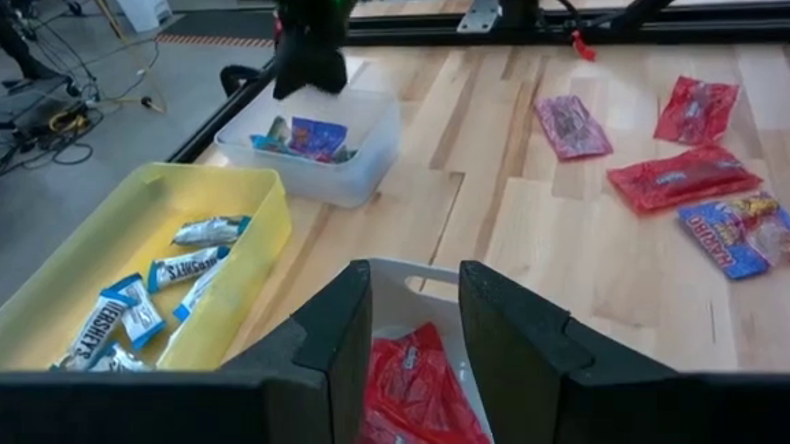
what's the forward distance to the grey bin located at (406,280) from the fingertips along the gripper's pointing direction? 18.1cm.
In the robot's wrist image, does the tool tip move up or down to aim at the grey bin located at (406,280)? Down.
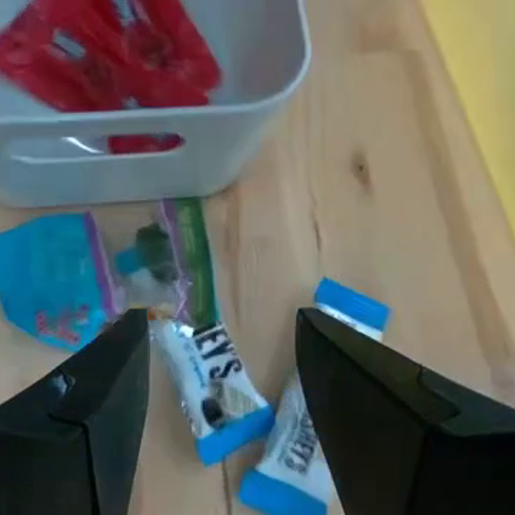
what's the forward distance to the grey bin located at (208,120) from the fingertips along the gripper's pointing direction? 5.1cm.
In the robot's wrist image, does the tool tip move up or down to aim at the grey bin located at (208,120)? Up.
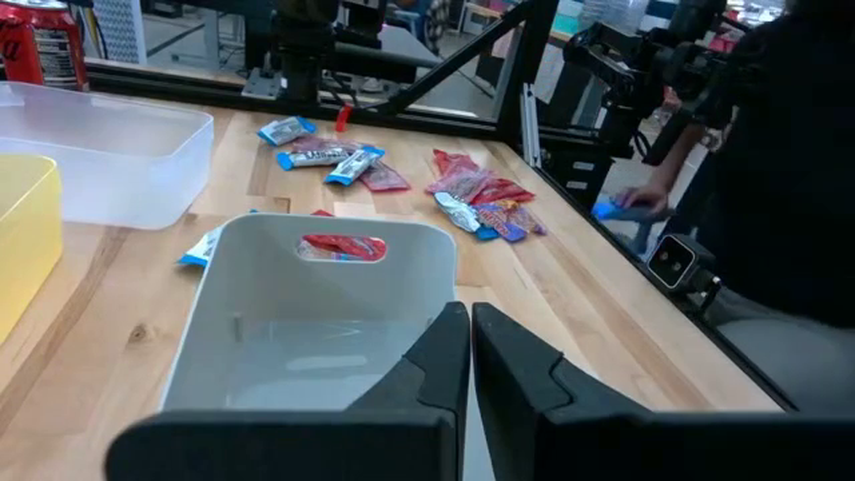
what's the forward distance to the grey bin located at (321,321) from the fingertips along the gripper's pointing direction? 16.5cm.
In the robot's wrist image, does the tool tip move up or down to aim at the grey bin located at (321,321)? Down.
